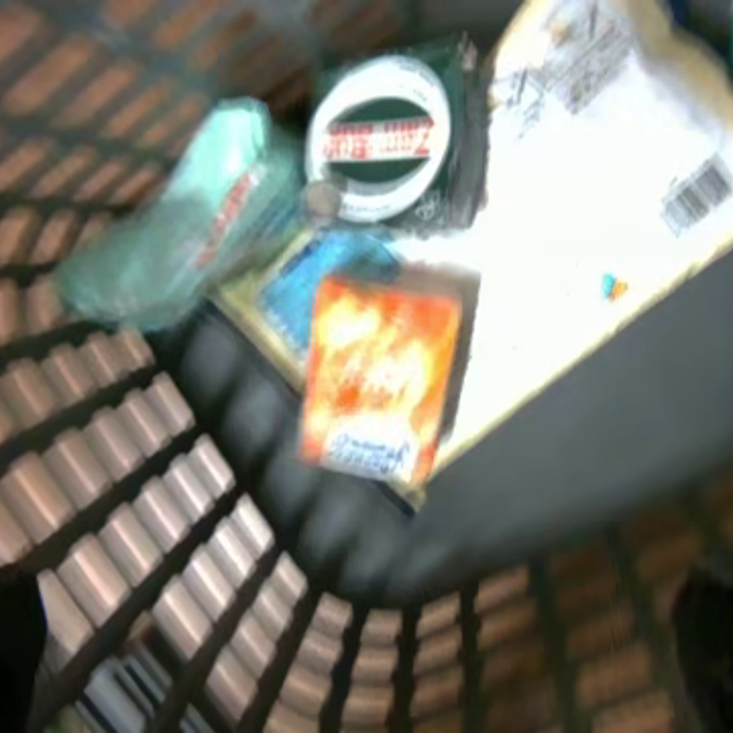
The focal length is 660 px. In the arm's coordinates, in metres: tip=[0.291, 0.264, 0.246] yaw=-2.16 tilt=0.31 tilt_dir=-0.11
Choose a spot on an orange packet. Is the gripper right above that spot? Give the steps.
Orange packet: at (379, 377)
Spot straight below the gripper: (412, 382)
Gap right in the image ~ -0.012 m
Gap up in the image ~ 0.002 m
Image right, in the arm's axes = (cos(yaw), sin(yaw)) = (cos(-2.16), sin(-2.16)) = (-0.556, -0.831)
Image up, in the arm's axes = (-sin(yaw), cos(yaw)) = (0.831, -0.556)
Move = gap right * image right + gap up * image up = -0.012 * (-0.556, -0.831) + 0.002 * (0.831, -0.556) = (0.008, 0.009) m
Goal = tip + move = (0.291, 0.264) + (0.008, 0.009) = (0.299, 0.273) m
Length of the move = sqrt(0.008**2 + 0.009**2) = 0.012 m
Lined up (within 0.02 m)? 0.012 < 0.02, so yes
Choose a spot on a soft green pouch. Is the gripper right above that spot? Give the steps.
Soft green pouch: at (176, 214)
Spot straight below the gripper: (412, 382)
Gap right in the image ~ -0.094 m
Gap up in the image ~ 0.061 m
Image right, in the arm's axes = (cos(yaw), sin(yaw)) = (cos(-2.16), sin(-2.16)) = (-0.556, -0.831)
Image up, in the arm's axes = (-sin(yaw), cos(yaw)) = (0.831, -0.556)
Move = gap right * image right + gap up * image up = -0.094 * (-0.556, -0.831) + 0.061 * (0.831, -0.556) = (0.103, 0.044) m
Goal = tip + move = (0.291, 0.264) + (0.103, 0.044) = (0.394, 0.308) m
Length of the move = sqrt(0.103**2 + 0.044**2) = 0.112 m
Lined up (within 0.02 m)? 0.112 >= 0.02, so no
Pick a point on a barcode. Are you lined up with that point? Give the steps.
Barcode: at (699, 194)
Spot straight below the gripper: (412, 382)
Gap right in the image ~ 0.100 m
Gap up in the image ~ 0.069 m
Image right, in the arm's axes = (cos(yaw), sin(yaw)) = (cos(-2.16), sin(-2.16)) = (-0.556, -0.831)
Image up, in the arm's axes = (-sin(yaw), cos(yaw)) = (0.831, -0.556)
Move = gap right * image right + gap up * image up = 0.100 * (-0.556, -0.831) + 0.069 * (0.831, -0.556) = (0.002, -0.121) m
Goal = tip + move = (0.291, 0.264) + (0.002, -0.121) = (0.293, 0.143) m
Length of the move = sqrt(0.002**2 + (-0.121)**2) = 0.121 m
Lined up (within 0.02 m)? 0.121 >= 0.02, so no
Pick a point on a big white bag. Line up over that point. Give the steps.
Big white bag: at (615, 224)
Spot straight below the gripper: (412, 382)
Gap right in the image ~ 0.072 m
Gap up in the image ~ 0.059 m
Image right, in the arm's axes = (cos(yaw), sin(yaw)) = (cos(-2.16), sin(-2.16)) = (-0.556, -0.831)
Image up, in the arm's axes = (-sin(yaw), cos(yaw)) = (0.831, -0.556)
Move = gap right * image right + gap up * image up = 0.072 * (-0.556, -0.831) + 0.059 * (0.831, -0.556) = (0.009, -0.093) m
Goal = tip + move = (0.291, 0.264) + (0.009, -0.093) = (0.300, 0.171) m
Length of the move = sqrt(0.009**2 + (-0.093)**2) = 0.093 m
Lined up before the move (within 0.02 m)? 0.093 >= 0.02, so no
